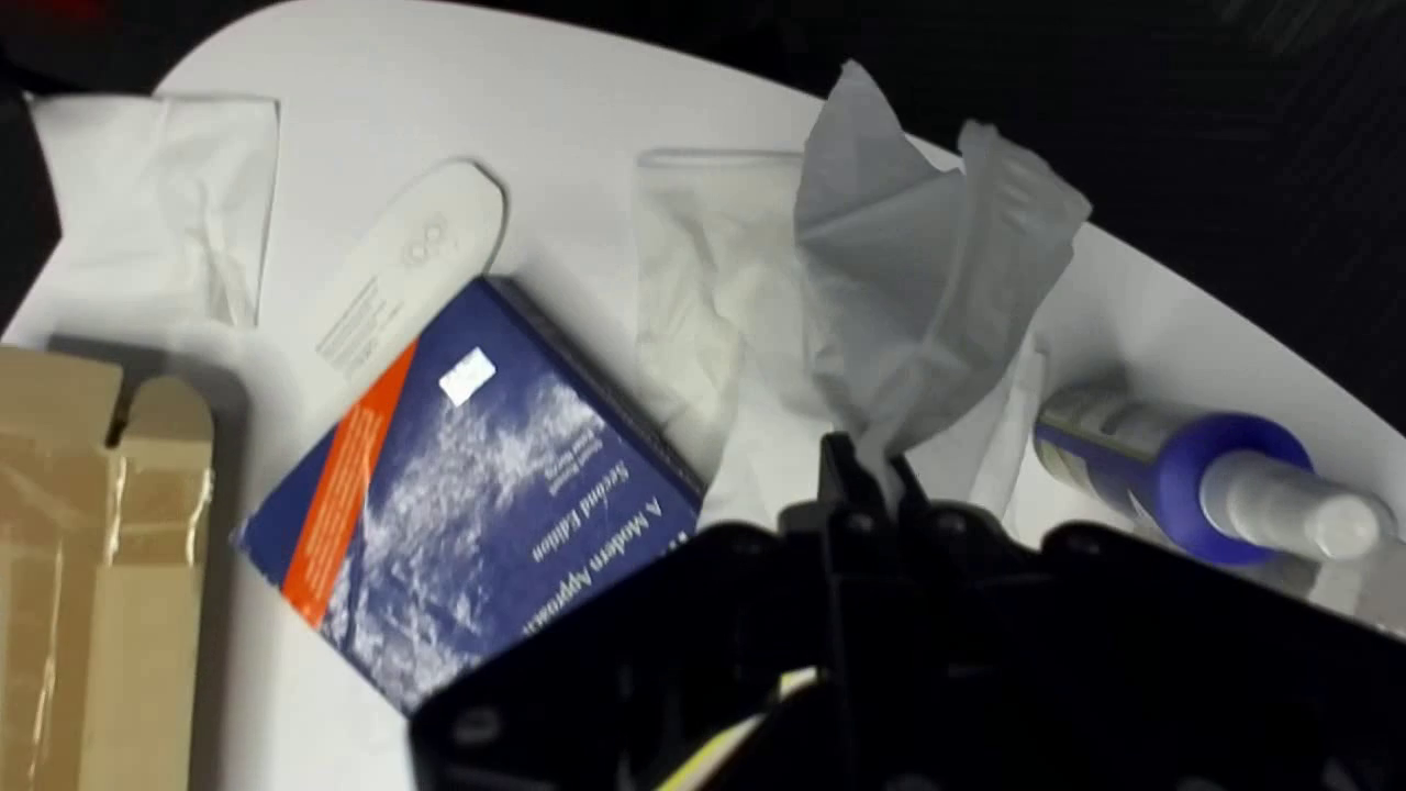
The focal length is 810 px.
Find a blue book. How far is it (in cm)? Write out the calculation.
Pixel: (490, 490)
Edges: (336, 646), (606, 383)
Apparent span = sqrt((606 - 336)^2 + (646 - 383)^2) = 377 px
Actual span: about 18.3 cm
Distance from the camera = focal length * actual span / apparent span = 810 * 18.3 / 377 = 39.3 cm
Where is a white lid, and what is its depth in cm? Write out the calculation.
Pixel: (1281, 509)
Edges: (1282, 548), (1309, 473)
Apparent span = sqrt((1309 - 1282)^2 + (548 - 473)^2) = 80 px
Actual span: about 2.3 cm
Distance from the camera = focal length * actual span / apparent span = 810 * 2.3 / 80 = 23.3 cm
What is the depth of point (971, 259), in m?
0.164
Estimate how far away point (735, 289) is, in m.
0.412
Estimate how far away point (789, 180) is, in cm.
41.0
